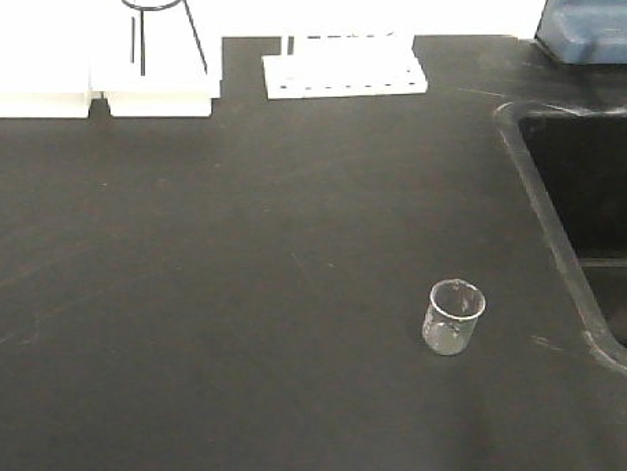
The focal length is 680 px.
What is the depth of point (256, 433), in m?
0.593
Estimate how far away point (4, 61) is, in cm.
94.2
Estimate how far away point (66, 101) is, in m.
0.867
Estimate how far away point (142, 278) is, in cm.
71.1
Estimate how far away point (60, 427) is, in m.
0.593
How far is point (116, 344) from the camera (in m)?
0.652
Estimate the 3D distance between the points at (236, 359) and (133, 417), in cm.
11.0
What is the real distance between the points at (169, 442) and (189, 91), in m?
0.474
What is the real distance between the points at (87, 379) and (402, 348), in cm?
29.6
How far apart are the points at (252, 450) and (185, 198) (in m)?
0.339
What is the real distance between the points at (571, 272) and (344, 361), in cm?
27.6
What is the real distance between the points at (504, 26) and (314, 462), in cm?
79.5
